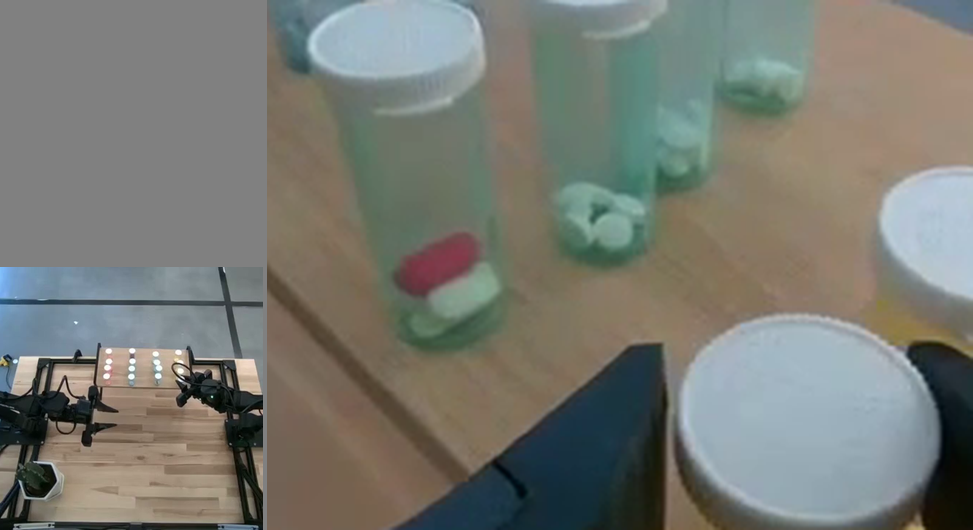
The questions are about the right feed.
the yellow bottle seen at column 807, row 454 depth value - 0.086 metres
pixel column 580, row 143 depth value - 0.180 metres
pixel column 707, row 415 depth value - 0.090 metres
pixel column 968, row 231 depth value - 0.109 metres
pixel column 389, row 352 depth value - 0.182 metres
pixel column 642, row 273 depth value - 0.196 metres
